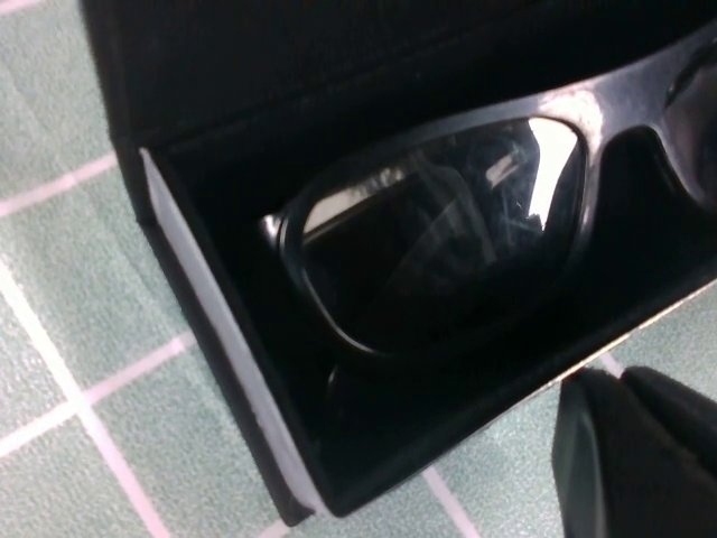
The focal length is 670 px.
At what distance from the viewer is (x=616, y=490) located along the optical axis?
0.077 m

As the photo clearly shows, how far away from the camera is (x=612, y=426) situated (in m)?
0.092

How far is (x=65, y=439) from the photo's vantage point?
0.421ft

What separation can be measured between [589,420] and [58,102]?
0.397ft

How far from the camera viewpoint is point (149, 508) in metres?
0.127

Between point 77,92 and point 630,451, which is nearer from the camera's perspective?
point 630,451

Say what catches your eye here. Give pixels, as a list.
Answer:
- case walls [213, 335]

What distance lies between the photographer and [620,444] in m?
0.087

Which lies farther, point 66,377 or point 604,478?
point 66,377

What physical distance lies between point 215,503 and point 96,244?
5.7cm

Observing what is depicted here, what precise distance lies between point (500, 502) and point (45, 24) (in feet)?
0.459

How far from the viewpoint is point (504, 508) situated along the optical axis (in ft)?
0.465

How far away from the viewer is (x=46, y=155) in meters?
0.141

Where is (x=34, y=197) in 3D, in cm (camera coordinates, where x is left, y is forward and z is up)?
(6.5, 13.8, 1.6)

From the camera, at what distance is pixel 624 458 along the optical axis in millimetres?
84

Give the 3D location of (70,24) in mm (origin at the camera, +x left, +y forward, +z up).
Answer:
(62, 148, 55)

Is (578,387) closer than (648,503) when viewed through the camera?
No
